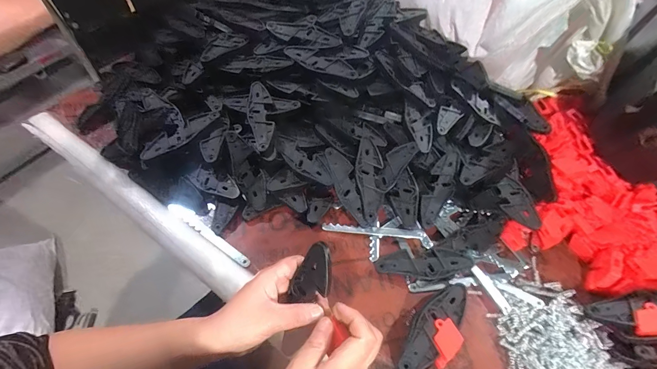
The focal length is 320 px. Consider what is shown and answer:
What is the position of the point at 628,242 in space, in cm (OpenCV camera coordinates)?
(41.9, 8.1, 44.0)

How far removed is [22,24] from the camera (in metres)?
1.08

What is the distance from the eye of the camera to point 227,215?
453 mm

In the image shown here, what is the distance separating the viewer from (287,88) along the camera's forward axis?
0.50 m

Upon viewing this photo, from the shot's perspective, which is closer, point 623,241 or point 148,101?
point 623,241

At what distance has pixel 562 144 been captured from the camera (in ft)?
1.59

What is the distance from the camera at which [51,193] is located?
4.246ft

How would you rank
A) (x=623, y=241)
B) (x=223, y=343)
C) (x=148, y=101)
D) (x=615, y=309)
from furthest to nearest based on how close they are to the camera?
(x=148, y=101)
(x=623, y=241)
(x=615, y=309)
(x=223, y=343)

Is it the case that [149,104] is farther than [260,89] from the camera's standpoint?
Yes

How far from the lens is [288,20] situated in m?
0.54

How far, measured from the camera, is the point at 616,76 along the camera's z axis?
0.51 meters

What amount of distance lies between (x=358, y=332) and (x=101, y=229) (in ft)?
5.00

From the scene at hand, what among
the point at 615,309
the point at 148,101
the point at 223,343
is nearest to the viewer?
the point at 223,343

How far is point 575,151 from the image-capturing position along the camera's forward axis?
0.47m

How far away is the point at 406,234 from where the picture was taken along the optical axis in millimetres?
450

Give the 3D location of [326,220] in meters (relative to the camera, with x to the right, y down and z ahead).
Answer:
(-0.003, 0.054, 0.469)

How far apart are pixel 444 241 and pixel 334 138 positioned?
222mm

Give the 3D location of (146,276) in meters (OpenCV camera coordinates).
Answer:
(-0.709, 0.357, 1.227)

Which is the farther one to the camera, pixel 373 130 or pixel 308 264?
pixel 373 130

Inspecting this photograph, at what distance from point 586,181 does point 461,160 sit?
0.19 m

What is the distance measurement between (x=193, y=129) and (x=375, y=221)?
308 millimetres

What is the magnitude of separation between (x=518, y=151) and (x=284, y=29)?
428 millimetres

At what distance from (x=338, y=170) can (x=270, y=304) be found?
0.22 meters
